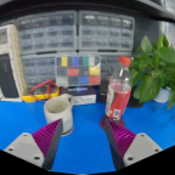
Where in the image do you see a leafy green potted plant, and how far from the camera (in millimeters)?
(165, 65), 330 millimeters

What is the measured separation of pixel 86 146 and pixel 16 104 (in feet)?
1.215

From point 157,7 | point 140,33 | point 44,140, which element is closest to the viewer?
point 44,140

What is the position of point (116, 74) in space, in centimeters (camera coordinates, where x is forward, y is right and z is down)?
(26.3, 7.3, -3.2)

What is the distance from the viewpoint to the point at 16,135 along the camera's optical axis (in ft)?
0.902

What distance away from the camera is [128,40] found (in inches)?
18.23

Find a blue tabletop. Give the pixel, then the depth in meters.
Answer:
(80,137), 0.309 meters

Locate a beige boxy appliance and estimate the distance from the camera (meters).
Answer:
(1, 61), 0.320 meters

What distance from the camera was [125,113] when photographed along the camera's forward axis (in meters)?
0.405

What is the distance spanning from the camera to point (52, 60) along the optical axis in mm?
456

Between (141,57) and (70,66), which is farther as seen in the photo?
(70,66)

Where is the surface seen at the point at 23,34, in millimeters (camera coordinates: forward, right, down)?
(366, -285, -230)

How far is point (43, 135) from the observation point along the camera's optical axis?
3.86 inches

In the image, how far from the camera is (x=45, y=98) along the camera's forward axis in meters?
0.435

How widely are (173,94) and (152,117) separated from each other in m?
0.132

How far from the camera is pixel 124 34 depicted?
44.4cm

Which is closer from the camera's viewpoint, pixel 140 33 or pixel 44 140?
pixel 44 140

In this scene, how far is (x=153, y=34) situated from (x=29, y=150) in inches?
35.69

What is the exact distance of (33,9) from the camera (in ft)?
1.343

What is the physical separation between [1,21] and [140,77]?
2.703 ft
